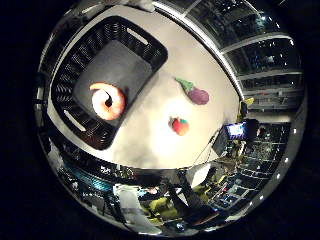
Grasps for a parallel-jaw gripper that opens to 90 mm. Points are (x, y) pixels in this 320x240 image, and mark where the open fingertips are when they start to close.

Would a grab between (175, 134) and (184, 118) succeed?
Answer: Yes

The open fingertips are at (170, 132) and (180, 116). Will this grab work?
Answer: No

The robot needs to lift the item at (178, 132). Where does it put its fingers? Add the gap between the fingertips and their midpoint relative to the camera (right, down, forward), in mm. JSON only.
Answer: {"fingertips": [[176, 135], [184, 118]], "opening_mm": 90, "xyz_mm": [53, 128, 353]}

